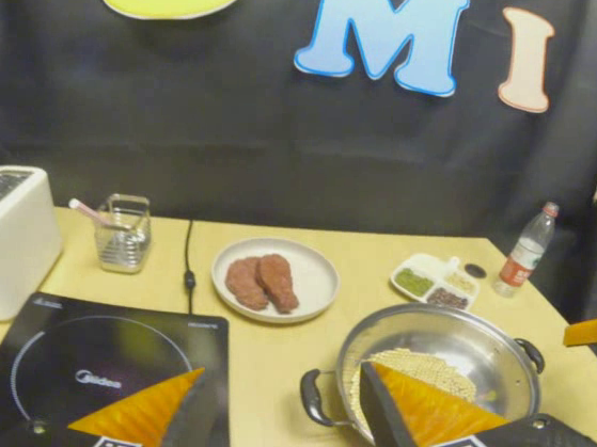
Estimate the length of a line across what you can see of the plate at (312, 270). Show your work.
True span ≈ 22.0 cm
Edges: (211, 281), (339, 281)
Apparent span = 339 − 211 = 128 px
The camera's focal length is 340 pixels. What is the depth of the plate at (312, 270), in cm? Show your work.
Distance from the camera = focal length × true span ÷ apparent span = 340 × 22.0 ÷ 128 = 58.4 cm
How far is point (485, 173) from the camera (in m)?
0.81
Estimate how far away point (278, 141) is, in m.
0.70
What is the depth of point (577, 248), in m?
0.92
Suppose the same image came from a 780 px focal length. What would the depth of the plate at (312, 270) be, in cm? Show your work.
Distance from the camera = focal length × true span ÷ apparent span = 780 × 22.0 ÷ 128 = 134.1 cm
